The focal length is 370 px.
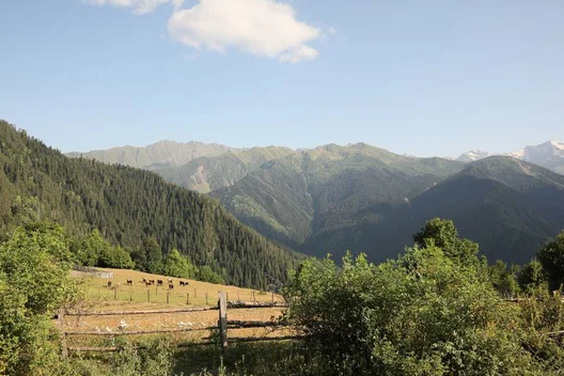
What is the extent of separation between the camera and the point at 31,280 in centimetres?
783

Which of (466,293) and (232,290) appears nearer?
(466,293)

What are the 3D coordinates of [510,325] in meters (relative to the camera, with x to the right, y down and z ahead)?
(5.01, 3.02, 8.14)

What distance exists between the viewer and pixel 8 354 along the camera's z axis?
24.4 ft

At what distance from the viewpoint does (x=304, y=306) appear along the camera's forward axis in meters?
8.48

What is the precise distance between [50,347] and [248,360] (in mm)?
4689

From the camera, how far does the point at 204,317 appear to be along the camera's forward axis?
59.7 feet

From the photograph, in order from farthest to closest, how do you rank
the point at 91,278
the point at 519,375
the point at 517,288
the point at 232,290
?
the point at 232,290 > the point at 517,288 > the point at 91,278 > the point at 519,375

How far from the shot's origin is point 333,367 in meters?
8.00

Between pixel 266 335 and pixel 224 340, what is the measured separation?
1.77 meters

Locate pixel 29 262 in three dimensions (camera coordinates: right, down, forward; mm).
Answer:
(-5572, 1641, 8158)

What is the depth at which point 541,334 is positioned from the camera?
959cm

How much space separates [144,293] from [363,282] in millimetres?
34159

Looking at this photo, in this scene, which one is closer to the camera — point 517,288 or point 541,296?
point 541,296

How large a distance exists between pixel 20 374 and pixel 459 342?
9090mm

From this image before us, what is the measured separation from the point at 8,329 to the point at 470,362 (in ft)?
29.9

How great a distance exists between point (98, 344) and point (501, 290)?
51000mm

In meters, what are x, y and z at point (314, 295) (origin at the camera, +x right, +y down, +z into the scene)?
(0.73, 2.41, 8.30)

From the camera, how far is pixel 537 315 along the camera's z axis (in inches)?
413

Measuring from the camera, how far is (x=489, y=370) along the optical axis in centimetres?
706

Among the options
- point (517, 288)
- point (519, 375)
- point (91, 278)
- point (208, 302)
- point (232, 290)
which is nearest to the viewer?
point (519, 375)

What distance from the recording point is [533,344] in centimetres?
930

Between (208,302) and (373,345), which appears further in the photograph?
(208,302)
